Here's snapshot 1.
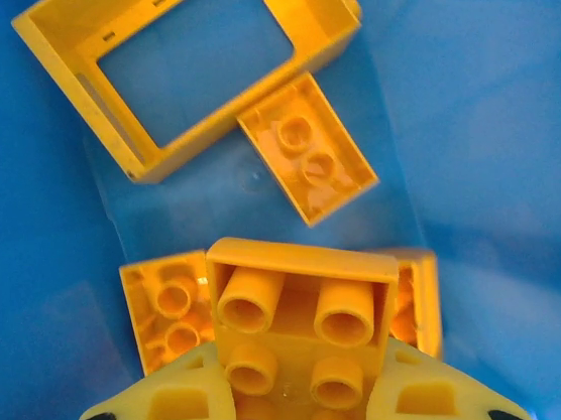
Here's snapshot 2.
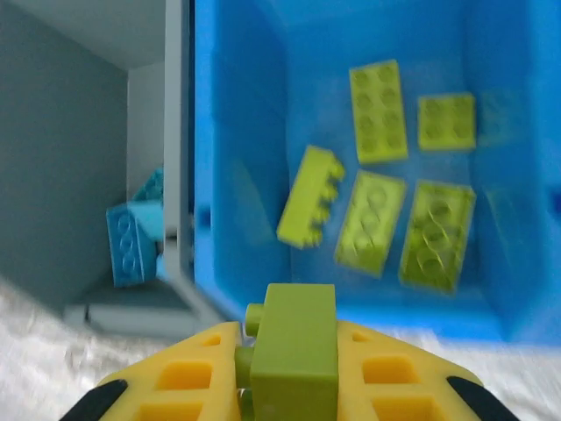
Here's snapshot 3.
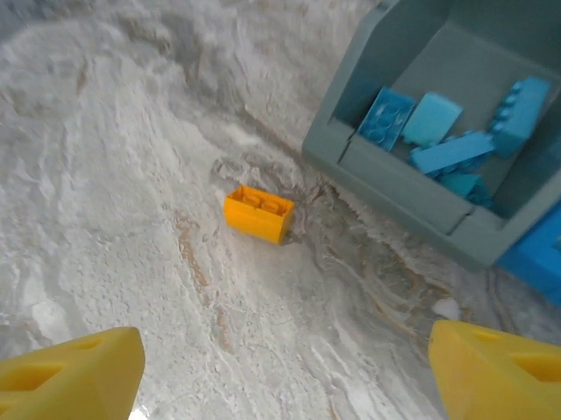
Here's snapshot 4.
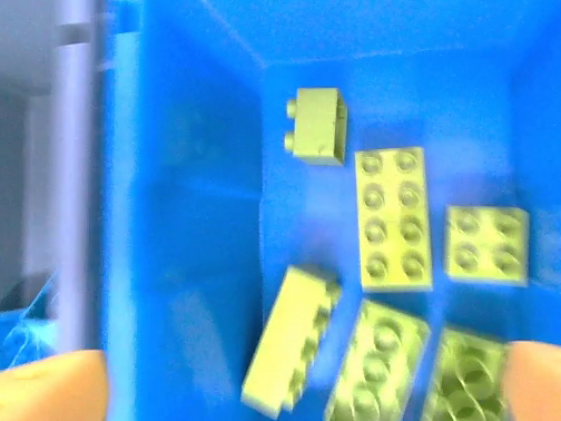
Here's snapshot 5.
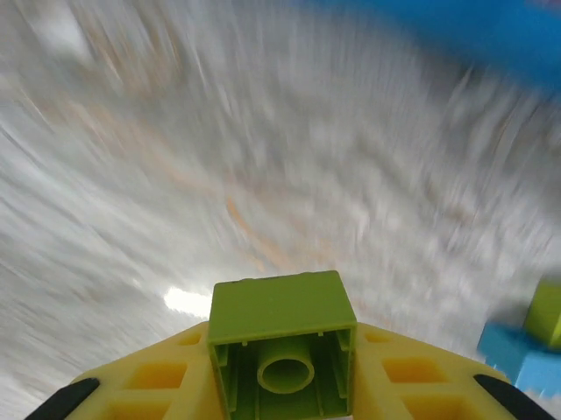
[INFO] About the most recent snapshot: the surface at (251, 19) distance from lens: 15.9 centimeters.
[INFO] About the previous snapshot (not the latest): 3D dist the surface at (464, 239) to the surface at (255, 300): 10.6 centimeters.
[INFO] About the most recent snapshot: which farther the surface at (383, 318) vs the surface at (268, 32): The surface at (383, 318).
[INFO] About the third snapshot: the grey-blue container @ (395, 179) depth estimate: 23.4 centimeters.
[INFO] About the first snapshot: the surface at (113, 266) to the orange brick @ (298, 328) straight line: 11.3 centimeters.
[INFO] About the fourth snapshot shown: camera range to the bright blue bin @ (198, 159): 17.1 centimeters.
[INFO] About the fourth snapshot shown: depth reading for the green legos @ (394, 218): 19.8 centimeters.
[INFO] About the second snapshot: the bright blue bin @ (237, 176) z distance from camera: 18.5 centimeters.
